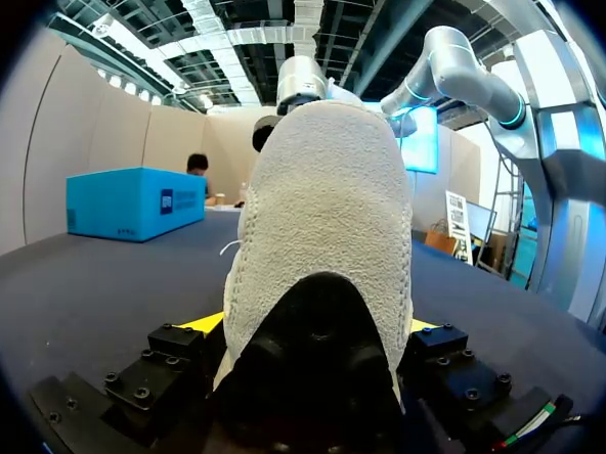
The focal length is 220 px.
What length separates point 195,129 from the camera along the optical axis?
2.287 meters

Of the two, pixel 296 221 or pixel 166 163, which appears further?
pixel 166 163

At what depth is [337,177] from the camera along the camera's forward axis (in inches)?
2.50

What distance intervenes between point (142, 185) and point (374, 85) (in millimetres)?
5646

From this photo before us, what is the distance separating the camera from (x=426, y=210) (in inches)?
80.79

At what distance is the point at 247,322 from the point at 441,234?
6.120ft

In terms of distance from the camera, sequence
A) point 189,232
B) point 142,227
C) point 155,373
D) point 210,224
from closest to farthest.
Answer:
point 155,373, point 142,227, point 189,232, point 210,224

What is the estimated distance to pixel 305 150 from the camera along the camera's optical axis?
6.5 centimetres

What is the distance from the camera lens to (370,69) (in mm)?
3650

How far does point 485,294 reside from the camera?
19.7 cm

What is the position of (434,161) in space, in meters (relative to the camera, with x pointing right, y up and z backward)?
(1.158, 0.596, -1.602)

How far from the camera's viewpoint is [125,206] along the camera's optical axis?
0.311m

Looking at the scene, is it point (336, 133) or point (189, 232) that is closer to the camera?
point (336, 133)

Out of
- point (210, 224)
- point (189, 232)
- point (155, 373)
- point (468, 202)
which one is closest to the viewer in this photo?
point (155, 373)

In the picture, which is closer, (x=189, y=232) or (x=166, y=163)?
(x=189, y=232)

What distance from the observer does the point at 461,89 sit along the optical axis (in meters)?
0.299

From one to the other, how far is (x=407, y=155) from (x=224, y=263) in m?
1.901

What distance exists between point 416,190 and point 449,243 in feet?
2.383

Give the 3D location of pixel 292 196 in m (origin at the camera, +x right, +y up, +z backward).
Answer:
(-0.003, 0.009, -0.064)

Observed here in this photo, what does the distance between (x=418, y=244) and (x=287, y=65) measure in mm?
530

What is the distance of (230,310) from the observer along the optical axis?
0.063 metres

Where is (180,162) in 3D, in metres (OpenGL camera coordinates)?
(-1.476, 0.790, -2.233)

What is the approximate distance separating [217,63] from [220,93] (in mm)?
1020
